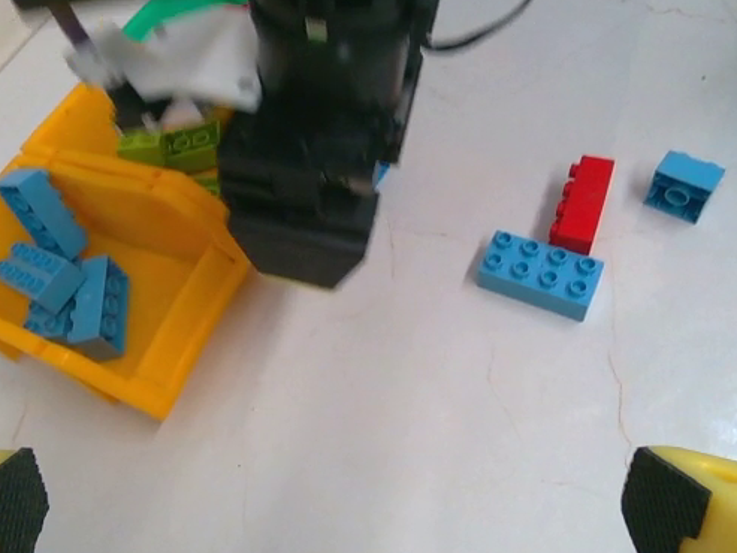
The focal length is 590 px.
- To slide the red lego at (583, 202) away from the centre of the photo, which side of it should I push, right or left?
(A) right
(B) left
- (B) left
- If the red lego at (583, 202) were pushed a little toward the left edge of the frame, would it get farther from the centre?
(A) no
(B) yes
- (A) no
